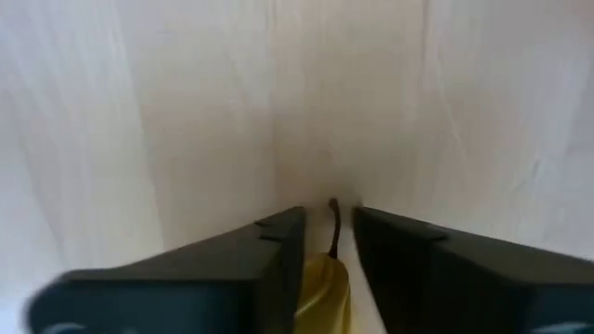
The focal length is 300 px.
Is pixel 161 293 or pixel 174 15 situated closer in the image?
pixel 161 293

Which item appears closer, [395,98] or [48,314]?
[48,314]

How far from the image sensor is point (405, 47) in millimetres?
86

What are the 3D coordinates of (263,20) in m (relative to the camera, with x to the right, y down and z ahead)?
(-0.011, -0.044, 0.088)

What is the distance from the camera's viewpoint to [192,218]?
110mm

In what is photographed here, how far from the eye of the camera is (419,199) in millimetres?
98

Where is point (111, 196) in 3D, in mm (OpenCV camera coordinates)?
(-71, 10, 113)

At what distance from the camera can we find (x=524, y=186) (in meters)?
0.092

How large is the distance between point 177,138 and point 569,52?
4.68 inches

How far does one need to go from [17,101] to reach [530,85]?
16.8 cm

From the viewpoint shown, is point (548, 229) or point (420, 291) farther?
point (548, 229)

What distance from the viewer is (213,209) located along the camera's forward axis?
108 mm

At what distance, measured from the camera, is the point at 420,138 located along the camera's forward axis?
9.2 centimetres

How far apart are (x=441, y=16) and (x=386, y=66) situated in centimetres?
1.9

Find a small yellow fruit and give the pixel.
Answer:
(321, 289)

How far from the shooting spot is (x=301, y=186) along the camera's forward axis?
0.103m

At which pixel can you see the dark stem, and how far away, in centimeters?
[335,226], 10.7 centimeters

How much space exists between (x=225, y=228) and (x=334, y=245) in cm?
4.0

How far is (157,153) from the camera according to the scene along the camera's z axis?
0.105 meters
